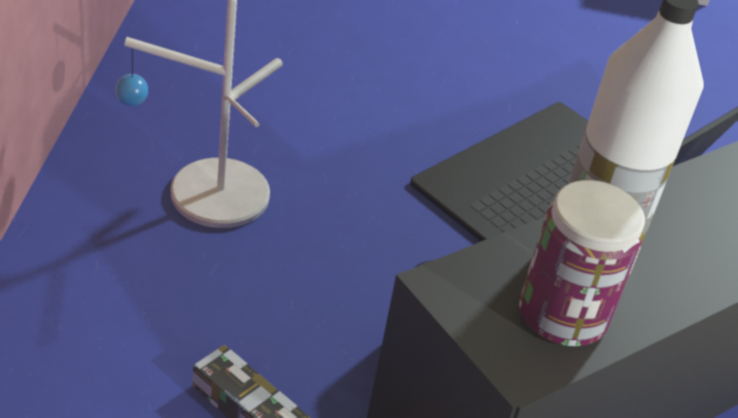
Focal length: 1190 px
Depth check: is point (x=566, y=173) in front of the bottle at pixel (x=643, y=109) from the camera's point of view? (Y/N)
N

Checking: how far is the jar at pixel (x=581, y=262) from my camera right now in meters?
1.1 meters

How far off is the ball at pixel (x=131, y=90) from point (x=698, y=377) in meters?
0.7 meters

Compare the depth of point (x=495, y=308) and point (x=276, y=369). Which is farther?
Point (x=276, y=369)

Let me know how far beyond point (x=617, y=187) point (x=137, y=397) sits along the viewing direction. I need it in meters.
0.2 meters

